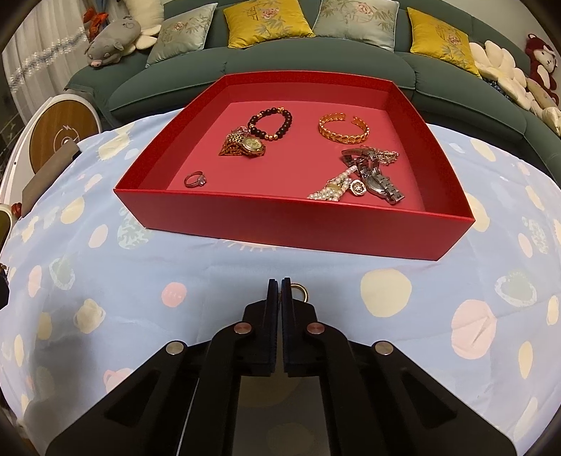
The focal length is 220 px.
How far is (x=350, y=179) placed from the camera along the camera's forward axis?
0.553 ft

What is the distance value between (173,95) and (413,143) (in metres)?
0.918

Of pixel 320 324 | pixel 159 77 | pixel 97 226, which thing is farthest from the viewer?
pixel 159 77

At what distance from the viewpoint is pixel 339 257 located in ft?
0.458

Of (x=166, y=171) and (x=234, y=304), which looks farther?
(x=166, y=171)

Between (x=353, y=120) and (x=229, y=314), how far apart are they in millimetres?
245

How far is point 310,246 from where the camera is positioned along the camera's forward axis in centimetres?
14.0

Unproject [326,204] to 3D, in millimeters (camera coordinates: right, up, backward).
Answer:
(22, 11, -104)

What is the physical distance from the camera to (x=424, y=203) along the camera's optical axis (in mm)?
157

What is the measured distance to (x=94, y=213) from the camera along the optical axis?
18.7cm

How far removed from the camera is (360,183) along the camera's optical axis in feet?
0.553

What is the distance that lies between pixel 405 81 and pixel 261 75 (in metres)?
0.640

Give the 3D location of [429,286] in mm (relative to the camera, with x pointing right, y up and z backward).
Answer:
(100, -39, -120)

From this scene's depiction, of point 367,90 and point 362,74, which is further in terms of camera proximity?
point 362,74

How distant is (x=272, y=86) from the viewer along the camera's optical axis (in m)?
0.264

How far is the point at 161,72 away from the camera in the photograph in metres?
0.701

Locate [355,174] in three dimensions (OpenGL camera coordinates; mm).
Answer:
(66, 48, -184)

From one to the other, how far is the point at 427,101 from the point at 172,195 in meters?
0.885

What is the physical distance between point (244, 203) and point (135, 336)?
0.394 feet

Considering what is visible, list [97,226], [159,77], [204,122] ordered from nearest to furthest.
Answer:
[97,226] < [204,122] < [159,77]

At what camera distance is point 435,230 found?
4.06 inches

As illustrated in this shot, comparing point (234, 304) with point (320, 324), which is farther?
point (234, 304)

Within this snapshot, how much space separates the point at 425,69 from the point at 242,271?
0.949 m
